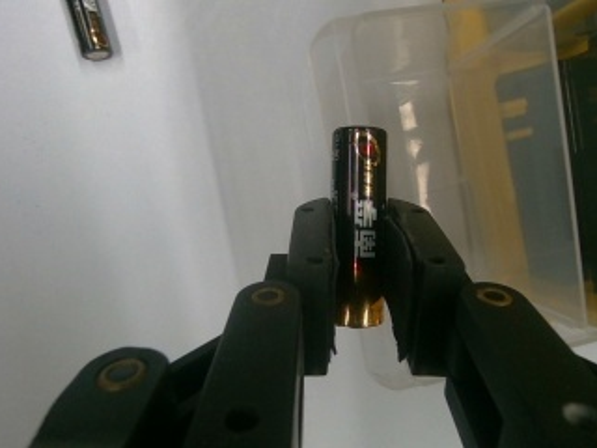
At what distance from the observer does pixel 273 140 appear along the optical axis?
0.221 meters

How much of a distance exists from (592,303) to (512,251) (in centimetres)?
5.1

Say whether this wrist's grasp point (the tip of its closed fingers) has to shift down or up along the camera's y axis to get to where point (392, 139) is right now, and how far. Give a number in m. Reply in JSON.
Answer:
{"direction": "up", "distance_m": 0.055}

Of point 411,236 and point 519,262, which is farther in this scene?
point 519,262

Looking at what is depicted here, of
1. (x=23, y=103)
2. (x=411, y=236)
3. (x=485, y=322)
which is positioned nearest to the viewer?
(x=485, y=322)

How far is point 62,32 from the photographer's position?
8.08 inches

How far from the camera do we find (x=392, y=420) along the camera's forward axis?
0.796 ft

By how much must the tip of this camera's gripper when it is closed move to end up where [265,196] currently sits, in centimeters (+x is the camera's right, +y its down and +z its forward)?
(-3.4, -2.1, 11.2)

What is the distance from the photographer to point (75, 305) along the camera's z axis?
0.216 metres

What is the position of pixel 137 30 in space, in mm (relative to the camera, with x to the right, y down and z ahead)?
(-81, -97, 209)

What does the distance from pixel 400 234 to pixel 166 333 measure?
0.174 meters

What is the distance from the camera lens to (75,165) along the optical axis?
0.211 meters

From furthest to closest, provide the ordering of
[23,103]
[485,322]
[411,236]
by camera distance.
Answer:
[23,103]
[411,236]
[485,322]

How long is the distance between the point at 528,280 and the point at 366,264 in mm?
158

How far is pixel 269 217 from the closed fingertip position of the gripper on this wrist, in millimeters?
118

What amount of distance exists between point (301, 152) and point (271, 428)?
0.187 meters

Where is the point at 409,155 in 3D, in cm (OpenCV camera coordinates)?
(6.4, -3.9, 23.0)

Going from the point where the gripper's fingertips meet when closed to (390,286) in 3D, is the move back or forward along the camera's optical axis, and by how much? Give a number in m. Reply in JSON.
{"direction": "back", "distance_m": 0.021}

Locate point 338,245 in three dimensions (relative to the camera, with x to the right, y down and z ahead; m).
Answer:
(0.010, 0.005, 0.095)

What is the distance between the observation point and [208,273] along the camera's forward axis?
0.223 metres

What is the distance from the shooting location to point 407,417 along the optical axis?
243 mm

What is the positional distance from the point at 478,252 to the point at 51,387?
0.806 feet

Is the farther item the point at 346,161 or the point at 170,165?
the point at 170,165

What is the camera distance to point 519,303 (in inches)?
2.67

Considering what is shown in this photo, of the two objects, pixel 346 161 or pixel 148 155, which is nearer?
pixel 346 161

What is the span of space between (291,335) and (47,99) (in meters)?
0.205

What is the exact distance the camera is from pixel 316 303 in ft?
0.247
